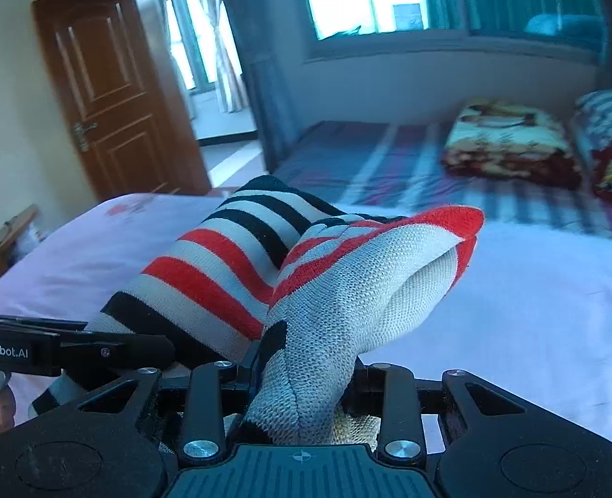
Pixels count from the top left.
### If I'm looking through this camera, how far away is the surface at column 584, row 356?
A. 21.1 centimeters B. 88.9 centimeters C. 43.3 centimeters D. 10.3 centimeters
A.

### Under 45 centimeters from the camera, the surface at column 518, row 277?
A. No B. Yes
B.

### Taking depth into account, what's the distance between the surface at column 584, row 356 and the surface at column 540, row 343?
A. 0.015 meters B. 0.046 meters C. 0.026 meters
B.

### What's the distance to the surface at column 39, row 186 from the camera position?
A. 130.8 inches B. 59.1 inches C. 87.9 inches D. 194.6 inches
B.

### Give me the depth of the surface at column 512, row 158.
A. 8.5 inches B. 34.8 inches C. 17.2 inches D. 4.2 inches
B.

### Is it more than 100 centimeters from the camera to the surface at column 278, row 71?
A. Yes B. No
A.

